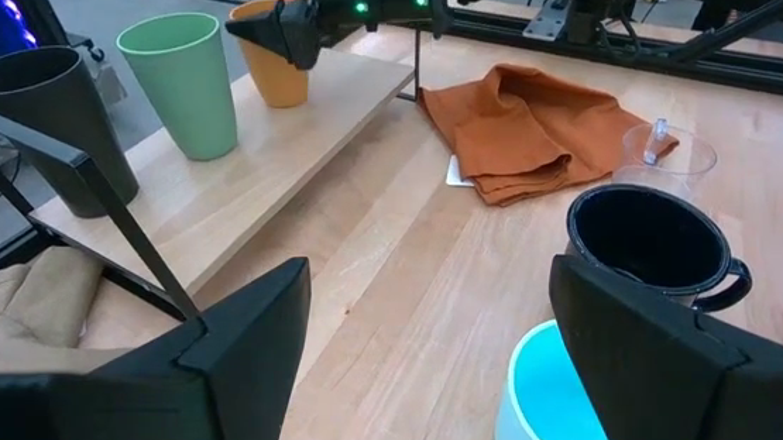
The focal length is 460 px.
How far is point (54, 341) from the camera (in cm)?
34.8
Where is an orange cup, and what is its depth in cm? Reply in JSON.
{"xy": [281, 82], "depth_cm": 50.5}
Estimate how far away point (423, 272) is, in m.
0.403
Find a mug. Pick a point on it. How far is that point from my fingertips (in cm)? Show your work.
Where the fingertips would meet: pixel (432, 280), depth ≈ 11.0 cm
Mug: pixel (642, 233), depth ≈ 36.0 cm
Forward = object depth - fingertip depth = 36.0 - 11.0 = 25.0 cm
Right of the fingertips ≈ 19.0 cm
Down from the fingertips ≈ 0.7 cm
Distance = sqrt(forward^2 + right^2 + down^2) = sqrt(25.0^2 + 19.0^2 + 0.7^2) = 31.4 cm
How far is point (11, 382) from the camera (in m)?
0.035
